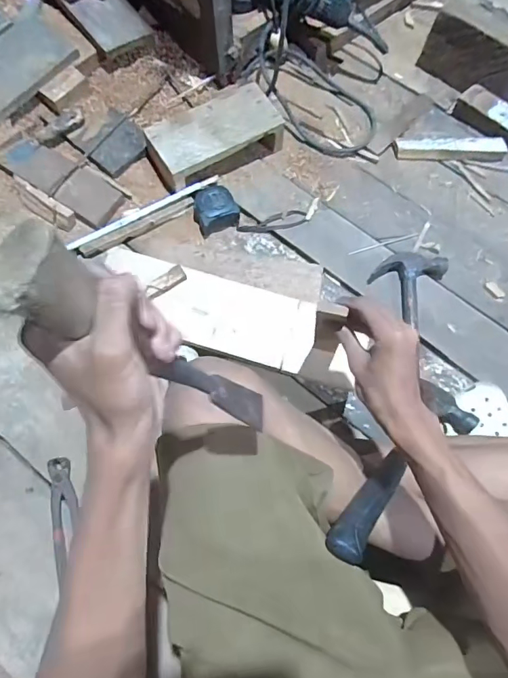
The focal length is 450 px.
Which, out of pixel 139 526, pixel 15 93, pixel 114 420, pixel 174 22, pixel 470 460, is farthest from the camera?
pixel 174 22

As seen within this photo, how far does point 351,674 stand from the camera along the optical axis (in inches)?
14.89

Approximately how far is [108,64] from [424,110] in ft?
1.947

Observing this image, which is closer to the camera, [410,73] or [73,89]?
[73,89]

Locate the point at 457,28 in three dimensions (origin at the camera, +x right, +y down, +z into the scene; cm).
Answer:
(36.6, -55.7, 81.3)

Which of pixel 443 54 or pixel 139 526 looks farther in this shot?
pixel 443 54

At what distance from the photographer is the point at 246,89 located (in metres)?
0.800

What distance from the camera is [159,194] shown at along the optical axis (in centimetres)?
78.6

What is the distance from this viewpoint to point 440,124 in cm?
85.1

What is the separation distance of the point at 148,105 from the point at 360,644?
0.876 metres

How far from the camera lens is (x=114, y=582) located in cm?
29.0

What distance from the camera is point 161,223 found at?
0.759m

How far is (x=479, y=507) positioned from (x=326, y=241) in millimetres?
508

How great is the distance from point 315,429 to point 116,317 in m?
0.351

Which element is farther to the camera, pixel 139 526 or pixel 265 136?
pixel 265 136

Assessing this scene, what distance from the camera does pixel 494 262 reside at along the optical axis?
0.765 m

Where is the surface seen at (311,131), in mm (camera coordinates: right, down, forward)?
(105, -378, 827)

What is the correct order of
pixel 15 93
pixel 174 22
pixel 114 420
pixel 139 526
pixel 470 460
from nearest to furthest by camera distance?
1. pixel 114 420
2. pixel 139 526
3. pixel 470 460
4. pixel 15 93
5. pixel 174 22

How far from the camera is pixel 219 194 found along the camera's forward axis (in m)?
0.753

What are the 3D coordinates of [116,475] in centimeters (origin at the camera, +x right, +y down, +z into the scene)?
(-8.4, 8.3, 27.4)

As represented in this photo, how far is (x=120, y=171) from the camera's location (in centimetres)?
77.4

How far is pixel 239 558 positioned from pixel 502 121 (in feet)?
2.839

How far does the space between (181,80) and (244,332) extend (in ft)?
1.784
